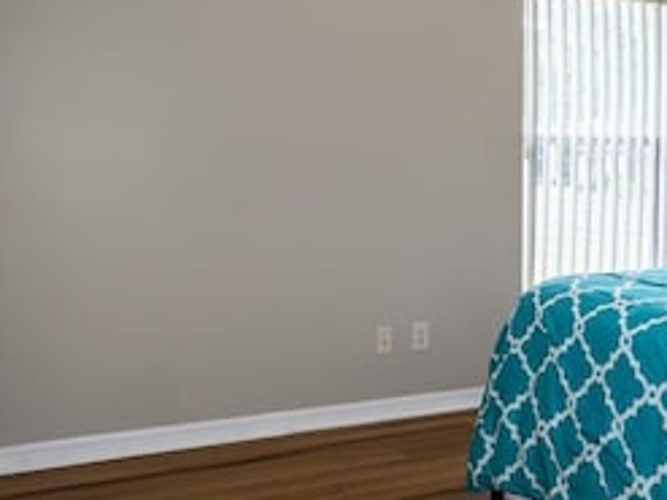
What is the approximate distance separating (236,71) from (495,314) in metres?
1.61

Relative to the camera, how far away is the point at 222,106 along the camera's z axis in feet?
11.3

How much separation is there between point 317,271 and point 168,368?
2.25 feet

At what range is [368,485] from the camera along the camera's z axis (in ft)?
9.75

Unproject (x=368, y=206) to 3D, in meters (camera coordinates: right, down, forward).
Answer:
(0.17, -0.20, 3.63)

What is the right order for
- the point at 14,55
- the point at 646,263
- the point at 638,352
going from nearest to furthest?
the point at 638,352 < the point at 14,55 < the point at 646,263

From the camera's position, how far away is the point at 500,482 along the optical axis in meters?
2.40

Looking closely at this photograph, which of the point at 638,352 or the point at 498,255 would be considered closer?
the point at 638,352

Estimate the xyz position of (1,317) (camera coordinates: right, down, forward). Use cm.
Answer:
(-116, 23, 336)

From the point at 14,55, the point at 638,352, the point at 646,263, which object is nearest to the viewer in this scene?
the point at 638,352

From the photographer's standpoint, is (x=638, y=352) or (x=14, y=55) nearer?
(x=638, y=352)

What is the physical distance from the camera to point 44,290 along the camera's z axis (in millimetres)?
3376

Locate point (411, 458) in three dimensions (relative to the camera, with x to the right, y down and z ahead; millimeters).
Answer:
(321, 797, 3193)

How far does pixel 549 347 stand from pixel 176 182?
5.94 ft

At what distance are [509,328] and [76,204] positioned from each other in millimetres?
1800

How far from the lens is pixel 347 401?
366 cm

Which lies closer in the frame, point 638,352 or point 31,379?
point 638,352

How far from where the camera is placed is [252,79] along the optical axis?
3450mm

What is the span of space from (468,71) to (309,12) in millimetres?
764

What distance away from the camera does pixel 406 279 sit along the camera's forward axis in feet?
12.2

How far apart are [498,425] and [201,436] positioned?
4.93 ft

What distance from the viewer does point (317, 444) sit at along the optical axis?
343cm

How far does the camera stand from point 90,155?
336 cm
